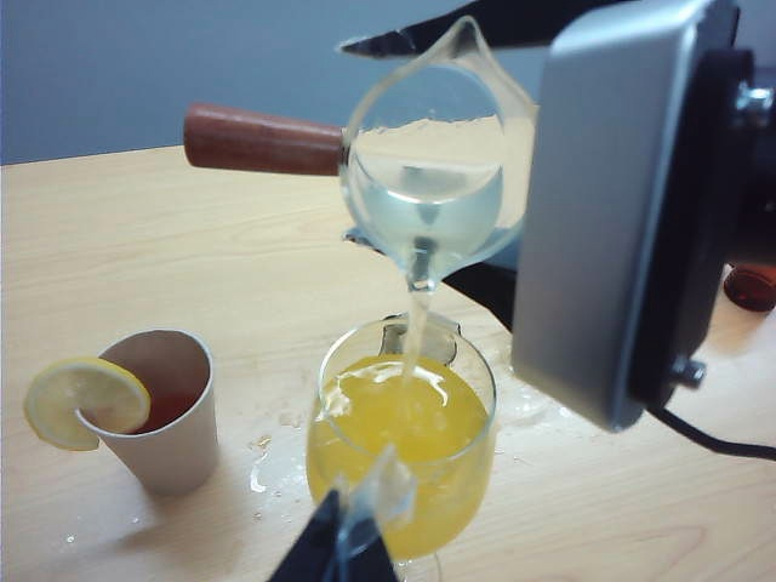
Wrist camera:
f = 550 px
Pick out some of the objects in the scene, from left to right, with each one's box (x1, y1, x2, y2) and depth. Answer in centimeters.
1. lemon slice: [24, 356, 150, 450]; 31.0 cm
2. paper cup: [80, 330, 218, 495]; 32.2 cm

